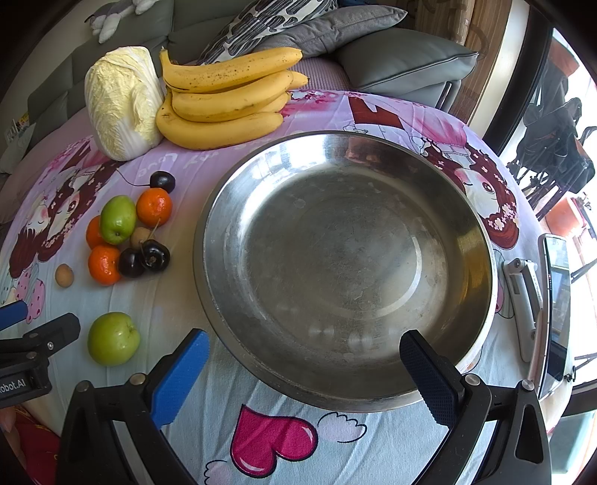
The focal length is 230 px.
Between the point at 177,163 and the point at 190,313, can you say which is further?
the point at 177,163

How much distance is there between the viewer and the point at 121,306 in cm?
14.8

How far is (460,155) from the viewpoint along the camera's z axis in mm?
256

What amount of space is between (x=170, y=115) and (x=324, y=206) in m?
0.234

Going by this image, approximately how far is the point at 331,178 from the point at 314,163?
0.023 m

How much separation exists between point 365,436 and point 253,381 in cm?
8.1

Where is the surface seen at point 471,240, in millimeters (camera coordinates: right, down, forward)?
(152, -20, 165)

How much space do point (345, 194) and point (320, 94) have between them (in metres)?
0.268

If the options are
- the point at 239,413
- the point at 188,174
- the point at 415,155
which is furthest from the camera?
the point at 188,174

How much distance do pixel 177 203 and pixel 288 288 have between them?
0.143 meters

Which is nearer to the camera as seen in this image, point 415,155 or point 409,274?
point 409,274

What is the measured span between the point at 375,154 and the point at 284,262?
14.6 cm

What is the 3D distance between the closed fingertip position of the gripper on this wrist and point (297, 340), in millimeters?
25

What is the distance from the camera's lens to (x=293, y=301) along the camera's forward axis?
0.161 metres

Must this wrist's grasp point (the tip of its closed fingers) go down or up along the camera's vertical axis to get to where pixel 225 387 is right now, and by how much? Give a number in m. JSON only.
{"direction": "down", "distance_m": 0.043}

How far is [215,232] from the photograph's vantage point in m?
0.156

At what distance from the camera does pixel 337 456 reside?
4.13 inches

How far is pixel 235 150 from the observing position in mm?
240

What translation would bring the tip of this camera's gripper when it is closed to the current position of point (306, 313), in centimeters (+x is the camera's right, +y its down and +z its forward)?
(0.2, -0.1, 2.8)

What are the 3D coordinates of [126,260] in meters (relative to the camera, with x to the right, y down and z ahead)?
(-0.147, -0.002, 0.149)

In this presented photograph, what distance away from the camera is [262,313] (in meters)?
0.153

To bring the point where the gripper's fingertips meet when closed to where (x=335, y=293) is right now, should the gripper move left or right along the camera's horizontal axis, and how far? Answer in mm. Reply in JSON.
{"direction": "right", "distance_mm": 23}

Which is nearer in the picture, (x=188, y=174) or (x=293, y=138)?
(x=293, y=138)

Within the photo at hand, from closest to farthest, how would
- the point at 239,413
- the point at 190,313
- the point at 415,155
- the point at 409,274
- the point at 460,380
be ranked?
the point at 460,380
the point at 239,413
the point at 190,313
the point at 409,274
the point at 415,155

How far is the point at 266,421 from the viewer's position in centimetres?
11.6

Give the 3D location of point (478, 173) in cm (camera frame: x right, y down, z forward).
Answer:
(25.1, -12.7, 23.6)

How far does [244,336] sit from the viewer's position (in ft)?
0.407
